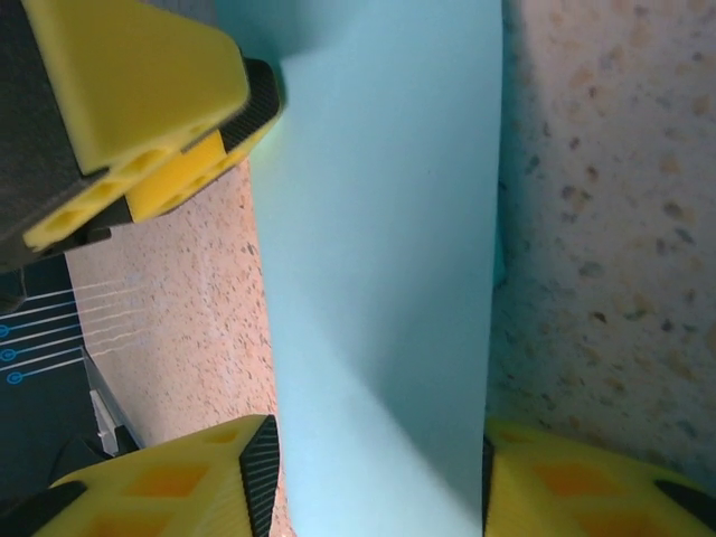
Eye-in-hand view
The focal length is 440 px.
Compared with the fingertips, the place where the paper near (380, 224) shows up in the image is higher.
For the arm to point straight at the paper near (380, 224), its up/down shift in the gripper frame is 0.04 meters up.
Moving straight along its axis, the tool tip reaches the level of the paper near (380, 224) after 0.03 meters.
